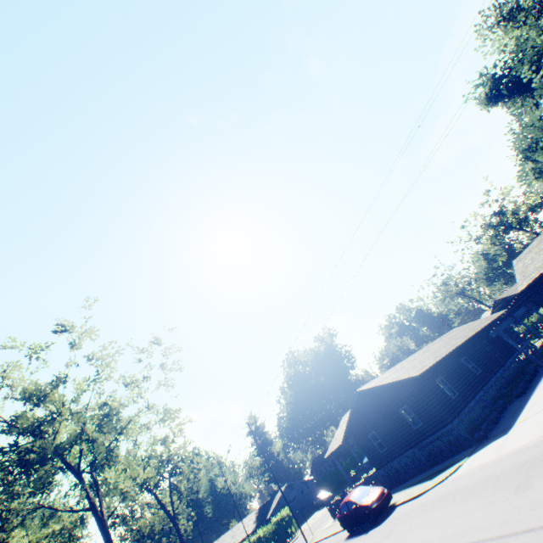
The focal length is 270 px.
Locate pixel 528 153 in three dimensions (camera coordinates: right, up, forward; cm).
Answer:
(2857, 1317, 3022)

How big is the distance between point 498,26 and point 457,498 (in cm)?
4363

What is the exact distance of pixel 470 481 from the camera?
11680mm

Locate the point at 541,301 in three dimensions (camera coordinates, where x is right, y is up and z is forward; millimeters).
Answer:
(37169, -4143, 37344)

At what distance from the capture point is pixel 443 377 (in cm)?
2208

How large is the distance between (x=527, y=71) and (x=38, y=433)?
5688 cm

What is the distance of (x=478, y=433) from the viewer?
51.1 feet

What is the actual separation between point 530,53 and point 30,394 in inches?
2195

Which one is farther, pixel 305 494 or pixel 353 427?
pixel 305 494

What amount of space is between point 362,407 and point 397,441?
3.59 meters

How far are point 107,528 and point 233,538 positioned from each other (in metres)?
39.0

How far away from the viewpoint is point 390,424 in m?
22.9

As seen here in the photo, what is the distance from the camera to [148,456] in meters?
44.4

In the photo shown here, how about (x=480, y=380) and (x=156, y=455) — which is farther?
(x=156, y=455)

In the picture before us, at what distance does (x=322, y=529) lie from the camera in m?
25.7

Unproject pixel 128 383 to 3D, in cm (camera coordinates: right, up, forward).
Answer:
(-1175, -917, 2231)

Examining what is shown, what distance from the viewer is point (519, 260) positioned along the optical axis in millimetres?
23266

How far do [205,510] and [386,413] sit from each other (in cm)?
7351

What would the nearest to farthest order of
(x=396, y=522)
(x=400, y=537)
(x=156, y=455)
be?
1. (x=400, y=537)
2. (x=396, y=522)
3. (x=156, y=455)

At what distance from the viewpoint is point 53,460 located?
61.9 ft

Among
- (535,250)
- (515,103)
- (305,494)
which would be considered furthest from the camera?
(305,494)

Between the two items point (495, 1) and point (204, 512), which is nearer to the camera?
point (495, 1)

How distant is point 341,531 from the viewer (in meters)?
20.5
